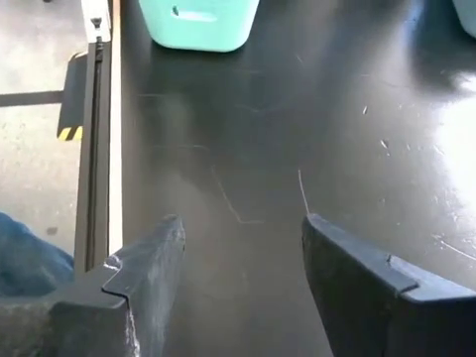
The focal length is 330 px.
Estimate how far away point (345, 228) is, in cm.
20.3
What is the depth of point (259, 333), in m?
0.170
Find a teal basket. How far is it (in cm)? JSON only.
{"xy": [201, 25], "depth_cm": 25.5}
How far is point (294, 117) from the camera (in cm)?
24.7
